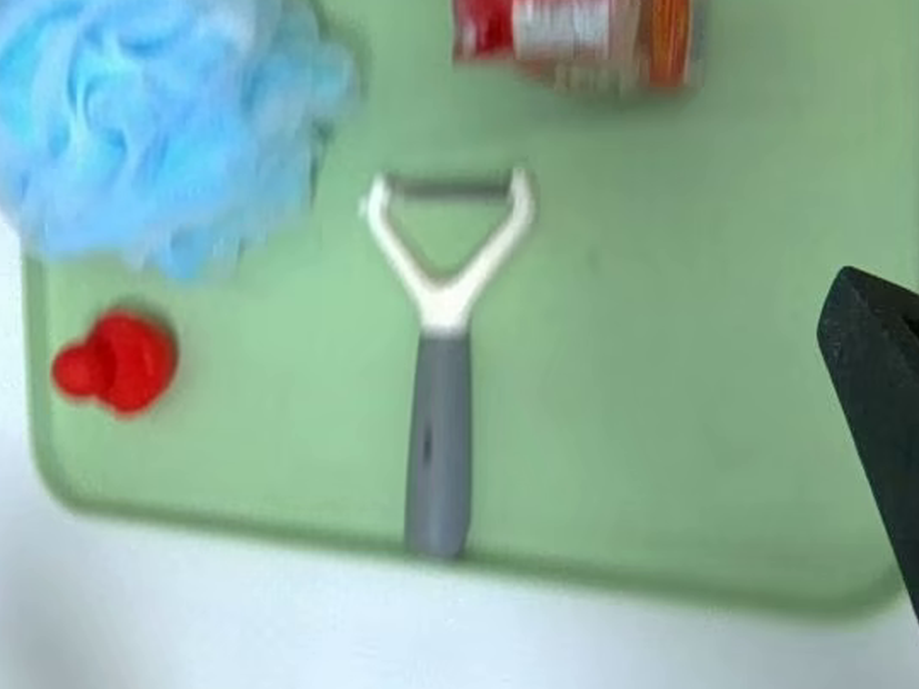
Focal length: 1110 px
### Is the red rubber duck seen at x=116, y=365 nearer the camera than the tray seen at x=670, y=480, or is it the reverse?
The tray.

### What's the camera's distance to the peeler seen at x=435, y=527? No need to be exact.
Approx. 40 cm.

### Ignore everything else; how wide is the red rubber duck seen at x=116, y=365? No need to be exact.
Approx. 4 cm.

### Estimate the true distance between the peeler seen at x=435, y=527 and the tray seen at x=670, y=480. No need to be exact.
Approx. 8 cm.

